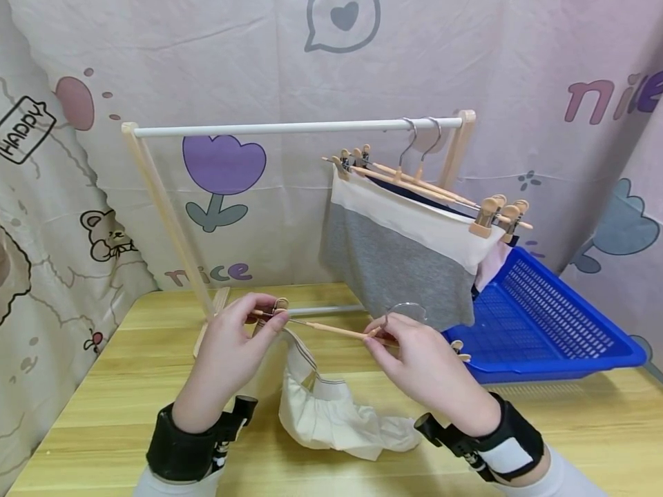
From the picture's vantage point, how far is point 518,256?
737 mm

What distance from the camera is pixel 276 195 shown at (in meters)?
0.608

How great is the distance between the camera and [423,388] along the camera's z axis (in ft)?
1.066

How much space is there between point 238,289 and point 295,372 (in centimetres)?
42.9

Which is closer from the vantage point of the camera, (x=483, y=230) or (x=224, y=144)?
(x=483, y=230)

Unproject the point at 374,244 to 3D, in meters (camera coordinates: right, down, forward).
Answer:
(0.070, -0.008, 0.531)

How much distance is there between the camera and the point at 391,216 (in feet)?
1.578

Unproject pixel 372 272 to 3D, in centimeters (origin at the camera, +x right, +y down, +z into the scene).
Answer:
(6.9, 4.6, 55.2)

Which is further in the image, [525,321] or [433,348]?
[525,321]

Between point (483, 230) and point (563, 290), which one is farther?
point (563, 290)

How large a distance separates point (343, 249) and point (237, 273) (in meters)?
0.297

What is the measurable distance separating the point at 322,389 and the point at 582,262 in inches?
23.23

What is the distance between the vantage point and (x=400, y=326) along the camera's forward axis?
36.0 cm

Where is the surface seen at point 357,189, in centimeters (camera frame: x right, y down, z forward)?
(4.1, -10.5, 51.7)

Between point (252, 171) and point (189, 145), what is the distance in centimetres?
11.5

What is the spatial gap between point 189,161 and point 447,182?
42.5 centimetres

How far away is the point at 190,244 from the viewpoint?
0.660 m

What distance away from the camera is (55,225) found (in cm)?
53.3

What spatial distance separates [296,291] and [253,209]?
255 millimetres

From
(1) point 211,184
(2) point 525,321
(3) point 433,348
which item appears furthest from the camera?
(2) point 525,321

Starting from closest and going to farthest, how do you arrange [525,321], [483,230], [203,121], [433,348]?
[433,348]
[483,230]
[203,121]
[525,321]

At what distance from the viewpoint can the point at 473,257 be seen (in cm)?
39.9

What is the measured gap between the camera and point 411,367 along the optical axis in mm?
338
